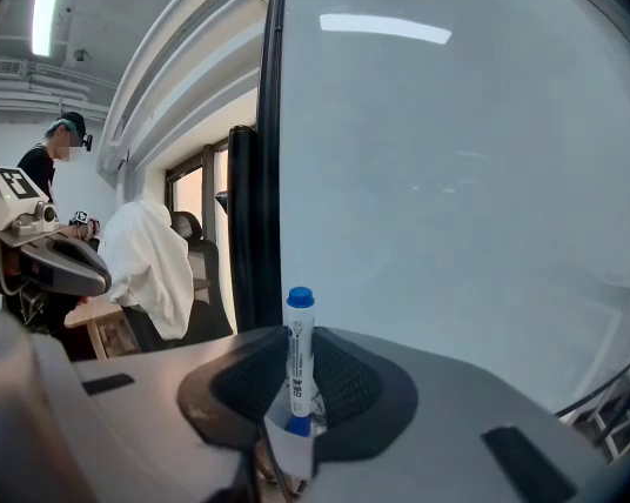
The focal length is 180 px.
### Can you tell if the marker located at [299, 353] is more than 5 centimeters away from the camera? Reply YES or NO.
YES

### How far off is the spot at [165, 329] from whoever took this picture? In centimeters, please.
52.3 centimeters

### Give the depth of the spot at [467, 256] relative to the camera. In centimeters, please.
9.6 centimeters

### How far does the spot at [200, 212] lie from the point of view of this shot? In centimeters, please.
141.3 centimeters

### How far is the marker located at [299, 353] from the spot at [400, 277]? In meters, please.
0.080 meters

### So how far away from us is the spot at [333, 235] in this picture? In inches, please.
4.6 inches

